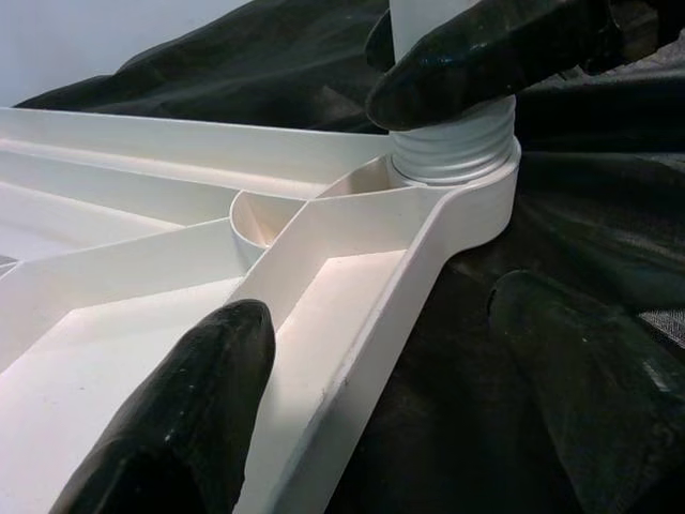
From where the picture was taken, pixel column 531, row 330 is about 85 mm away.
From the viewpoint of this photo, pixel column 481, row 130 is 141 mm away.
The distance of pixel column 583, row 367 from the corner socket near column 454, row 177 is about 93 mm.
Pixel column 444, row 304 is farther from the camera than pixel column 497, row 30 by 40 mm.
The corner socket near column 454, row 177 sits 150 mm from the camera.
Measured in 3D, the distance from pixel column 481, row 130 to pixel column 444, row 304 is 61 mm.
